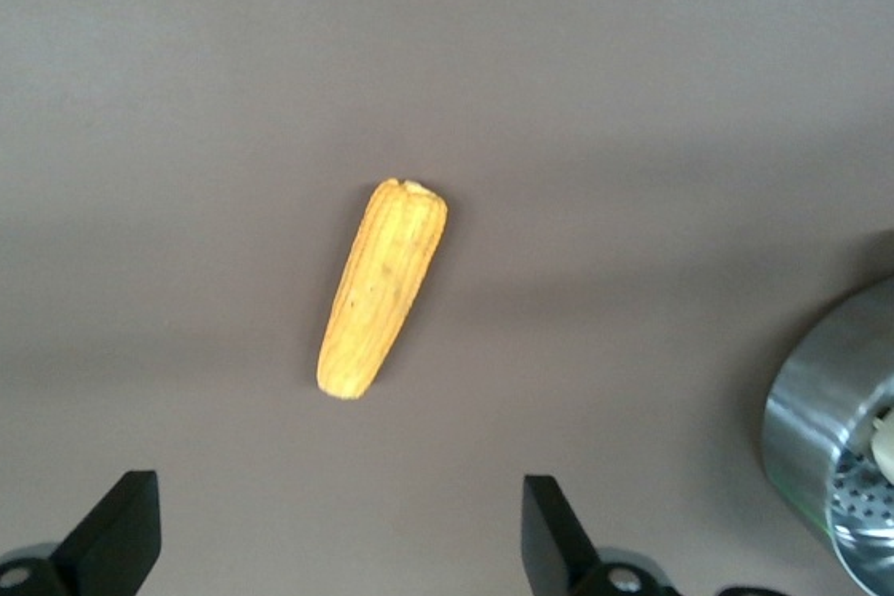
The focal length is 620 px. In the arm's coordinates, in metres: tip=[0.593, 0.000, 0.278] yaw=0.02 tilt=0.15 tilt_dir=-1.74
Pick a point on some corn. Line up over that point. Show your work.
Corn: at (406, 214)
Where the gripper would land: (376, 263)
Offset right in the image ≈ 0.020 m
Offset up in the image ≈ 0.031 m
Image right, in the arm's axes = (cos(yaw), sin(yaw)) = (cos(0.02), sin(0.02)) = (1.000, 0.020)
Image up, in the arm's axes = (-sin(yaw), cos(yaw)) = (-0.020, 1.000)
Move = offset right × image right + offset up × image up = 0.020 × (1.000, 0.020) + 0.031 × (-0.020, 1.000) = (0.019, 0.031) m
Target = tip + move = (0.593, 0.000) + (0.019, 0.031) = (0.612, 0.031) m
Length of the move = √(0.019² + 0.031²) = 0.036 m
Lined up already (within 0.02 m)? 0.036 ≥ 0.02, so no
